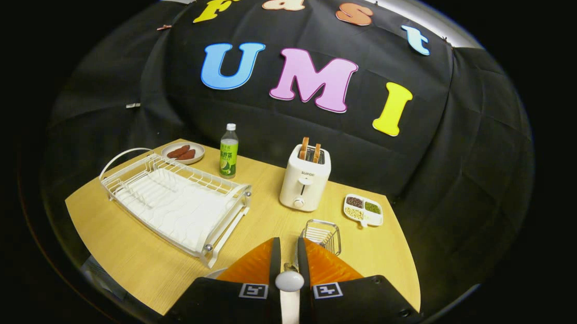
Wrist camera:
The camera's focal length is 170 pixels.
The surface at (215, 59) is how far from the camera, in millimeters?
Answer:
It's roughly 626 mm from the lens.
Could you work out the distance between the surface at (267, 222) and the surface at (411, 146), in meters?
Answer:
0.869 m
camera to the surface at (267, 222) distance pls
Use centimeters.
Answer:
Depth: 42.4 cm.
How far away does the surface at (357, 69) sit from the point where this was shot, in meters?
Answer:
Its depth is about 0.627 m.
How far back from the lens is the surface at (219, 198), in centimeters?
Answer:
45.1 cm, roughly.
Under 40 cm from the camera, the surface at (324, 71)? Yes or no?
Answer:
No.
